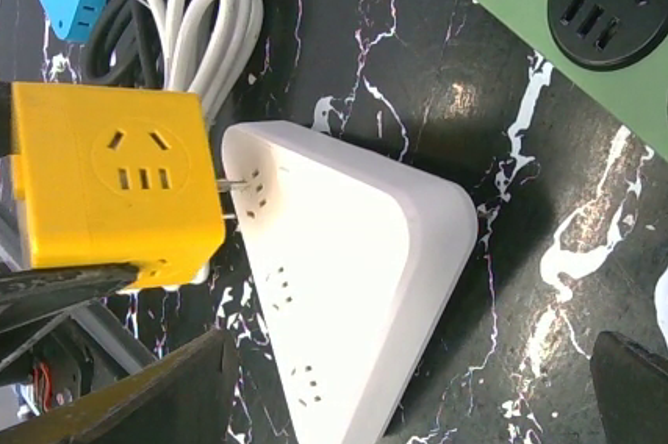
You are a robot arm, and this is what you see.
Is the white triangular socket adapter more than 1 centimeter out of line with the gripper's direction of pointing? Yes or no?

yes

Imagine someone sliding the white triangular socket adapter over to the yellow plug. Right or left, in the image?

left

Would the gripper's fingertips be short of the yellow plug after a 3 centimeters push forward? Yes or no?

yes

